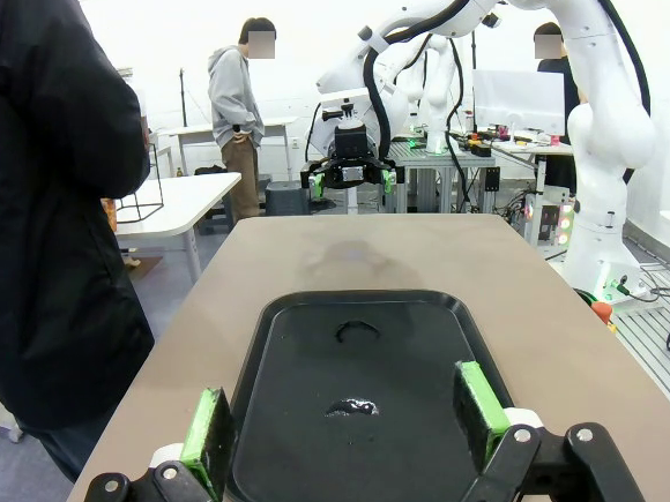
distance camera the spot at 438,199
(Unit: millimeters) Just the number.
2669

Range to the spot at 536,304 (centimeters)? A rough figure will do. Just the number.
55

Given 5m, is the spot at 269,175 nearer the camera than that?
Yes.

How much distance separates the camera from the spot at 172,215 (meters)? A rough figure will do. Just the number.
0.96

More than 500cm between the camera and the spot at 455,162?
No.

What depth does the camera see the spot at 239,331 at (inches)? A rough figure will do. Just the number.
20

